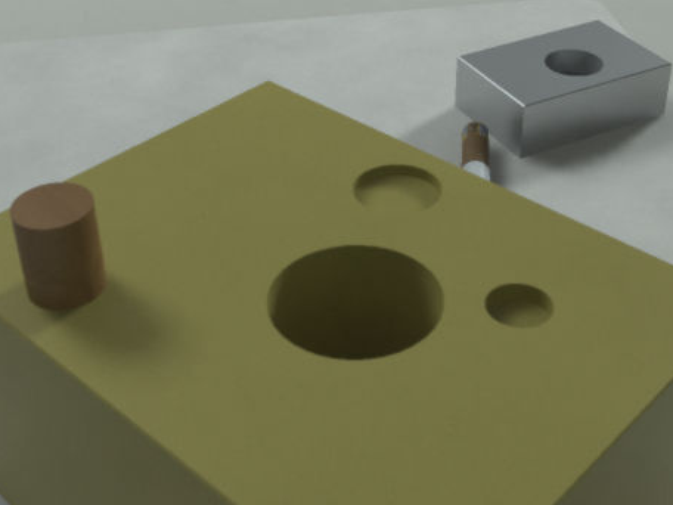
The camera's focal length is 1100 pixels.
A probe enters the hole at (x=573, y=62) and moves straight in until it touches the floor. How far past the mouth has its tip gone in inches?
0.4 inches
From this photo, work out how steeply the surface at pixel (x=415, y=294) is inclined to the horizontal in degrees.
90°
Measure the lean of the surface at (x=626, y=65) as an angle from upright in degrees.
90°
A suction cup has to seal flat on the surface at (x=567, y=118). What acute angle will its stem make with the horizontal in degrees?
0°
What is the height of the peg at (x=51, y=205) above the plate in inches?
0.9 inches
